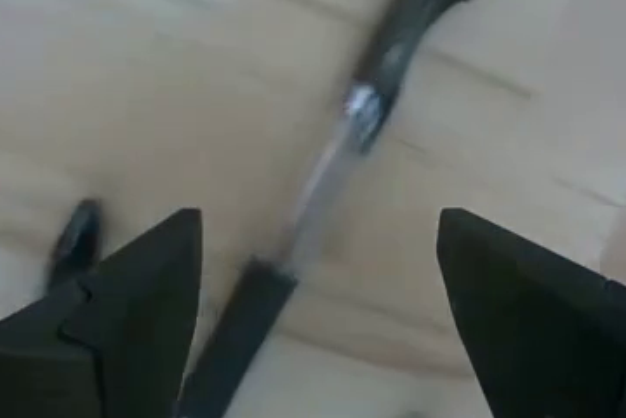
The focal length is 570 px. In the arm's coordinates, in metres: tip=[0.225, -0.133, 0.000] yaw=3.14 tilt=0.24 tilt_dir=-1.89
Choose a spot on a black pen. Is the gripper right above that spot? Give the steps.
Black pen: pixel (362, 129)
Where the gripper would land: (312, 205)
Gap right in the picture: about 0.010 m
Gap up in the picture: about 0.018 m
Picture right, in the arm's axes = (cos(yaw), sin(yaw)) = (cos(3.14), sin(3.14)) = (-1.000, 0.002)
Picture up, in the arm's axes = (-sin(yaw), cos(yaw)) = (-0.002, -1.000)
Move = gap right * picture right + gap up * picture up = 0.010 * (-1.000, 0.002) + 0.018 * (-0.002, -1.000) = (-0.010, -0.018) m
New position = tip + move = (0.225, -0.133) + (-0.010, -0.018) = (0.215, -0.151) m
Length of the move = sqrt((-0.010)^2 + (-0.018)^2) = 0.021 m
Lined up (within 0.02 m)? 0.021 >= 0.02, so no
